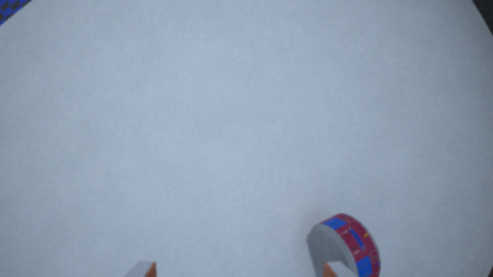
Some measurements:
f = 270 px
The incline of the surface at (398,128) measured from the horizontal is 0°.
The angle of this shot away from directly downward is 17°.
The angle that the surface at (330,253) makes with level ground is 90°.
